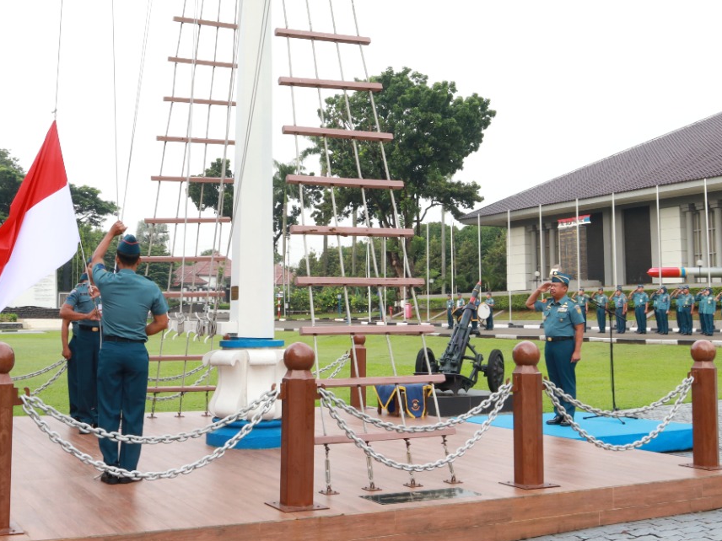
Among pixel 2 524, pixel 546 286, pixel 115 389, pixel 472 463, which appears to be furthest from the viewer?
pixel 546 286

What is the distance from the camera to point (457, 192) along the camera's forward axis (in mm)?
46187

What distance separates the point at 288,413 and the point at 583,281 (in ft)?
138

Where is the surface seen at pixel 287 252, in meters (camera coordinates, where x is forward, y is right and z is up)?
(8.54, -0.72, 0.18)

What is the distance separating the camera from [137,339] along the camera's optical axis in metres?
6.32

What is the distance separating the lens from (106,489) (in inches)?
255

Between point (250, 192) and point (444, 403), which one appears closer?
point (250, 192)

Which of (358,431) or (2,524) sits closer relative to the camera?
(2,524)

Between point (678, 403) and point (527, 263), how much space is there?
41481 mm

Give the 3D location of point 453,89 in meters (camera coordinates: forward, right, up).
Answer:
(44.74, 4.59, 9.11)

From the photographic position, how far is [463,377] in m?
13.4

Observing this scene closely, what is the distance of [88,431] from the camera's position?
550cm

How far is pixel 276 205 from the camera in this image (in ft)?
186

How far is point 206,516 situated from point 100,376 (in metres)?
1.38

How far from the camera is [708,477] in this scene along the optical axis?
765 cm

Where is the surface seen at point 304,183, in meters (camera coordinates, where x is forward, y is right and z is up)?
(7.43, -0.48, 0.74)

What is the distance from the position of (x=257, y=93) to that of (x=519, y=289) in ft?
138

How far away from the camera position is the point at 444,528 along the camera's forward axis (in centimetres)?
628

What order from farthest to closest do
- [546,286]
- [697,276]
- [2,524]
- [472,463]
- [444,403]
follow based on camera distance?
1. [697,276]
2. [444,403]
3. [546,286]
4. [472,463]
5. [2,524]

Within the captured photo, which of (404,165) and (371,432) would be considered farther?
(404,165)

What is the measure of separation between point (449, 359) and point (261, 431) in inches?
209

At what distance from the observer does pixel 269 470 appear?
7.39 metres

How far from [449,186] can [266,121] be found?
37.8 metres
